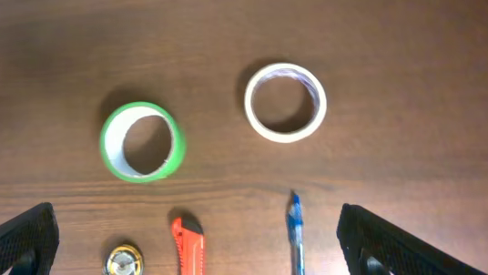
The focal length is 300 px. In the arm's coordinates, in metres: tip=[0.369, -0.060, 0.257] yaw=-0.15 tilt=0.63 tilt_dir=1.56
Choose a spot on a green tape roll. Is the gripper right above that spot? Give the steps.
Green tape roll: pixel (133, 111)
Spot straight below the gripper: (223, 183)
Error right in the picture ≈ -0.103 m
Error up in the picture ≈ 0.081 m
Picture right, in the arm's axes = (cos(yaw), sin(yaw)) = (cos(-0.15), sin(-0.15)) = (0.989, -0.149)
Picture up, in the arm's axes = (-sin(yaw), cos(yaw)) = (0.149, 0.989)
Move = error right × picture right + error up × picture up = -0.103 × (0.989, -0.149) + 0.081 × (0.149, 0.989) = (-0.090, 0.095) m
New position = tip + move = (0.369, -0.060) + (-0.090, 0.095) = (0.279, 0.035) m
Length of the move = √((-0.090)² + 0.095²) = 0.131 m
Lined up (within 0.02 m)? 0.131 ≥ 0.02, so no
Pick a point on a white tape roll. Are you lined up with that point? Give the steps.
White tape roll: pixel (274, 70)
Spot straight below the gripper: (223, 183)
Error right in the picture ≈ 0.063 m
Error up in the picture ≈ 0.134 m
Picture right, in the arm's axes = (cos(yaw), sin(yaw)) = (cos(-0.15), sin(-0.15)) = (0.989, -0.149)
Picture up, in the arm's axes = (-sin(yaw), cos(yaw)) = (0.149, 0.989)
Move = error right × picture right + error up × picture up = 0.063 × (0.989, -0.149) + 0.134 × (0.149, 0.989) = (0.082, 0.123) m
New position = tip + move = (0.369, -0.060) + (0.082, 0.123) = (0.451, 0.063) m
Length of the move = √(0.082² + 0.123²) = 0.148 m
Lined up (within 0.02 m)? 0.148 ≥ 0.02, so no
